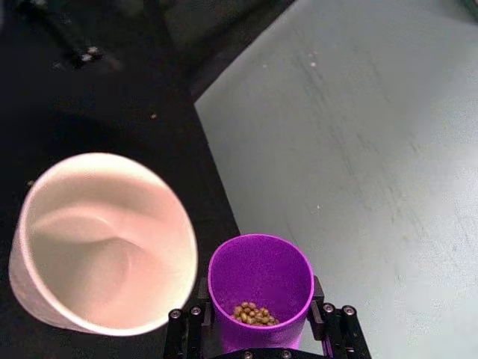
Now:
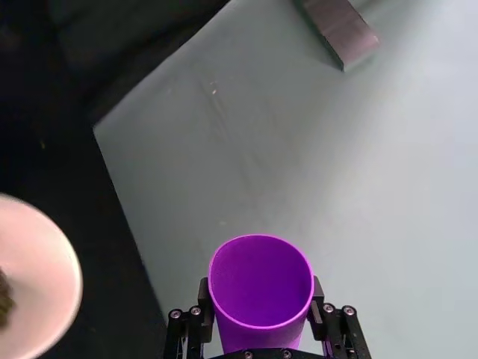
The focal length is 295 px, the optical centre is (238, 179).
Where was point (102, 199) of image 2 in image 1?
[206, 170]
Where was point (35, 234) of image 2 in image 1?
[157, 195]
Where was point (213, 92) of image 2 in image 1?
[312, 64]
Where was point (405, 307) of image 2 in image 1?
out of view
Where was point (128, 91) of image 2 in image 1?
[224, 67]
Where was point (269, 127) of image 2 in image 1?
[378, 100]
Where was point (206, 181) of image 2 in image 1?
[301, 160]
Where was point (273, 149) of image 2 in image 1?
[381, 125]
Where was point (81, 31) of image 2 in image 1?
[183, 9]
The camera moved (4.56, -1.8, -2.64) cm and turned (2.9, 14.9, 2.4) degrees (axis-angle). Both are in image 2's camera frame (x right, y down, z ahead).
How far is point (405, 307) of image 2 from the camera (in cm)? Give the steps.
Same point in image 1: out of view, so can't triangulate
Estimated depth ≈ 60.0 cm
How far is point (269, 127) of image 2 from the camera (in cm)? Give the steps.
Same point in image 1: (378, 100)
Lens distortion: small
Corrected for the turn = (378, 100) rotated by (-2.9, -14.9, -2.4) degrees = (289, 118)
Shift in x = 289 − 269 = 20 px
Pixels from centre = 289 − 238 = 51 px
Depth = (focal length × move right − pixels from centre × move ahead) / shift = (295 × 4.56 − 51 × (-2.64)) / 20 = (1345.2 − (-134.64)) / 20 = 1479.84 / 20 = 74.0 cm
